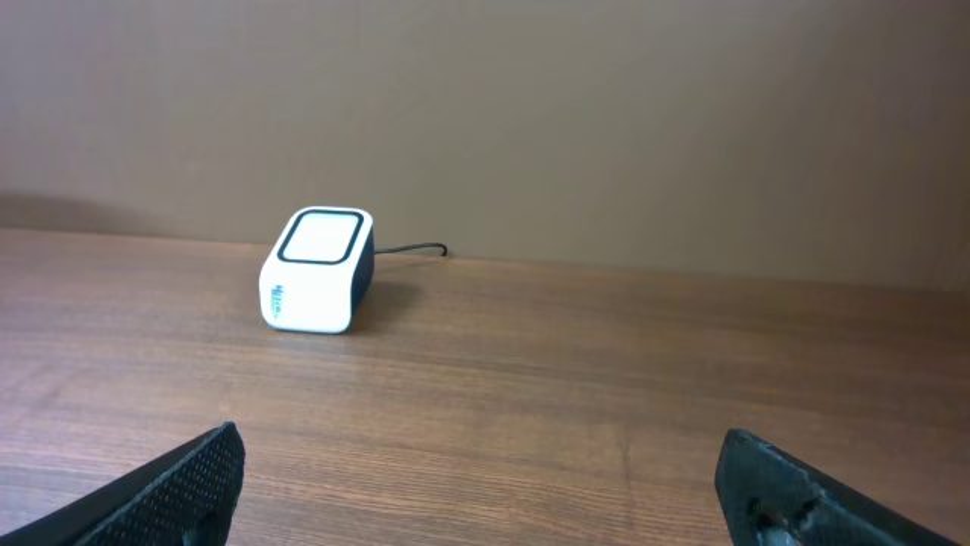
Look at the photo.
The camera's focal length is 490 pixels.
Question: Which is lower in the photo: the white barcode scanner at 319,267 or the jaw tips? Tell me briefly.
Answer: In the photo, the jaw tips appear lower than the white barcode scanner at 319,267.

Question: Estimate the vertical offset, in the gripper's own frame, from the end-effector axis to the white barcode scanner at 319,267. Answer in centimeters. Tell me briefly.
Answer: Move the gripper 11.5 centimetres down.

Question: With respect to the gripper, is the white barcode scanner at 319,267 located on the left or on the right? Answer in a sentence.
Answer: Compared with the jaws, the white barcode scanner at 319,267 is off to the left.

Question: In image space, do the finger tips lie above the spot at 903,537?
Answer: Yes.

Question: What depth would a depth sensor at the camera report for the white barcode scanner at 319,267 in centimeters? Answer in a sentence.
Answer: Seen from the camera, the white barcode scanner at 319,267 lies at a depth of 45.6 centimetres.

